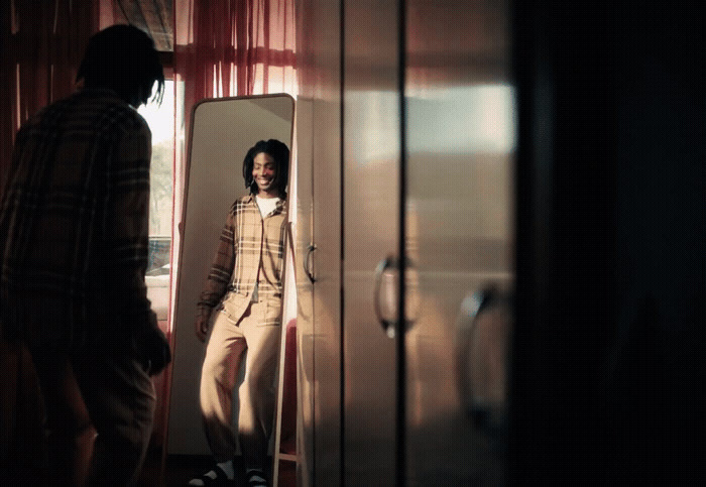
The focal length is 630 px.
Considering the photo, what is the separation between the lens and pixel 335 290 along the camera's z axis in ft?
4.36

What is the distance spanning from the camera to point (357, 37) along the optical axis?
1.12m

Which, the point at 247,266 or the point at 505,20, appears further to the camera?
the point at 247,266

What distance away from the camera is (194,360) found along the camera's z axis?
2.43m

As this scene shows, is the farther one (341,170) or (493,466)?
(341,170)

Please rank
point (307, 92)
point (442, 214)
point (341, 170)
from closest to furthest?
point (442, 214) < point (341, 170) < point (307, 92)

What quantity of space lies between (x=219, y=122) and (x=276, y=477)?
1.35 m

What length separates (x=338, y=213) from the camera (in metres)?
1.29

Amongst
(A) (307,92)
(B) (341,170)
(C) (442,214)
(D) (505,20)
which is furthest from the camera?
(A) (307,92)

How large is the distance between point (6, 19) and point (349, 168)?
90.4 inches

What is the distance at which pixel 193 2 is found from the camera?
2.77 meters

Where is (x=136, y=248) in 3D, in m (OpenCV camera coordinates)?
(-0.46, 0.01, 1.32)

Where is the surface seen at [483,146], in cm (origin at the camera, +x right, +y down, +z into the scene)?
(11, -8, 55)

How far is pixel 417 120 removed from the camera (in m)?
0.76

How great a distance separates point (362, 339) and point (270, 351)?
4.00 ft

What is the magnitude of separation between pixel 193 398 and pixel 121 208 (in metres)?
1.31

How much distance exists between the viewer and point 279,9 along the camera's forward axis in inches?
111

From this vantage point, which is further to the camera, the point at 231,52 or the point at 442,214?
the point at 231,52

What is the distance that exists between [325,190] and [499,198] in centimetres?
104

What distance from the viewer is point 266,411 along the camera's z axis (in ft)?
7.22

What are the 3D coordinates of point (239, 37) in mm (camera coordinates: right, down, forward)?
(-506, -918, 2793)

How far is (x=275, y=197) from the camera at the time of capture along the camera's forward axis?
91.5 inches

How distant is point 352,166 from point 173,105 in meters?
1.89
